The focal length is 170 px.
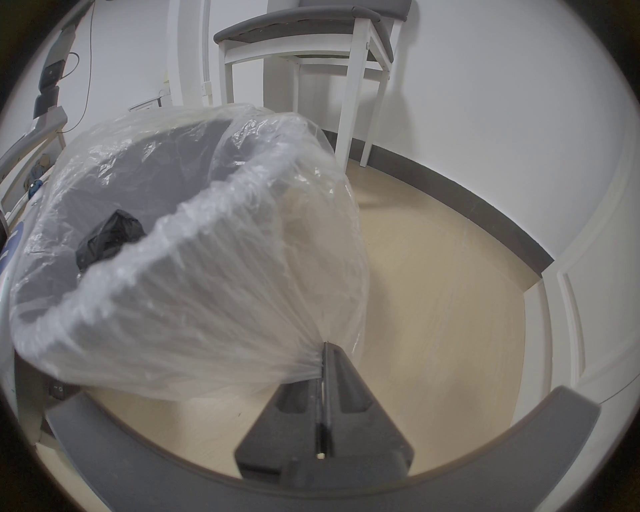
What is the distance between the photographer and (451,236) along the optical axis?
43.3 centimetres

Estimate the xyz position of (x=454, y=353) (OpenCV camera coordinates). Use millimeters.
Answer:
(234, 167, 227)

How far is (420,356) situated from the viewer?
225 mm

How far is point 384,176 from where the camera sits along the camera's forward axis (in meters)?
0.631

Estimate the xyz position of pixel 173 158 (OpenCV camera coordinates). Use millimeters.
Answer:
(-153, -103, 131)

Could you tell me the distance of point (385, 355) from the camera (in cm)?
22.7

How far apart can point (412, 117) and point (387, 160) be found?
196 millimetres

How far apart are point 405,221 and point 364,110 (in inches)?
19.47

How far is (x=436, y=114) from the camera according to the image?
1.318 ft

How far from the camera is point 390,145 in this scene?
57.6cm

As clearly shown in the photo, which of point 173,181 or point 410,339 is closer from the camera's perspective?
point 173,181

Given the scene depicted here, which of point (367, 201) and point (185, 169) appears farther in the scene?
point (367, 201)

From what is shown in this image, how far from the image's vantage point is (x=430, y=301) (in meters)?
0.292

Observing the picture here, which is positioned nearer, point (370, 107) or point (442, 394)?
point (442, 394)

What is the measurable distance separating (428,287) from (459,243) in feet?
0.788

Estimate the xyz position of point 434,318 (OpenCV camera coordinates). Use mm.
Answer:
(209, 112, 270)

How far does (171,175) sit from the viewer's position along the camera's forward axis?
0.452 ft

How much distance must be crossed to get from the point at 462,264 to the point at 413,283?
18.9cm

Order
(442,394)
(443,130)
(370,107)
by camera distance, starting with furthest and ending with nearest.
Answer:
(370,107), (443,130), (442,394)

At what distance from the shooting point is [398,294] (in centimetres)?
29.6

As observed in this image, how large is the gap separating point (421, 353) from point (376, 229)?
286 mm

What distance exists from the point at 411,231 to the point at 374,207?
0.123m

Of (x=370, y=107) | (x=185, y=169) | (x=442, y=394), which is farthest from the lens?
(x=370, y=107)
